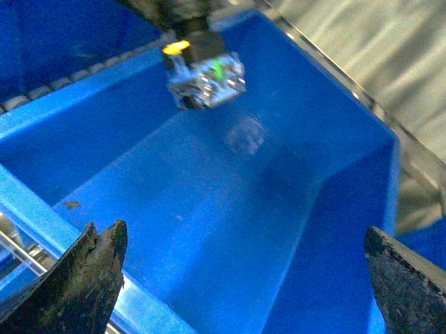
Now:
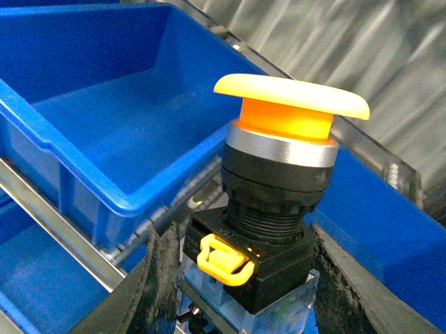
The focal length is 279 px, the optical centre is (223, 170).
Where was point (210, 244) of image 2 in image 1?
moved
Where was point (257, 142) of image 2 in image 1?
moved
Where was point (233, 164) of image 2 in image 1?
moved
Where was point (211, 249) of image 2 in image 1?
moved
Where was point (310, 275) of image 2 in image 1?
moved
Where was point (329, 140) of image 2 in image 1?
moved
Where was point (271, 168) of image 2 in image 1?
moved
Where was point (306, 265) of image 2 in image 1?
on the gripper
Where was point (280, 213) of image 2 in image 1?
on the gripper
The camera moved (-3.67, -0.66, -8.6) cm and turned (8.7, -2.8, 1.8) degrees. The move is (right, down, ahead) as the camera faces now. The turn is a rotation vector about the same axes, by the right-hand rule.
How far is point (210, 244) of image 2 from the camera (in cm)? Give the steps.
Match in image 1: it moved, so can't triangulate
Depth ≈ 7.5 cm
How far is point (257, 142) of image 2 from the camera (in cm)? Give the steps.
Match in image 1: it moved, so can't triangulate
Depth ≈ 6.8 cm
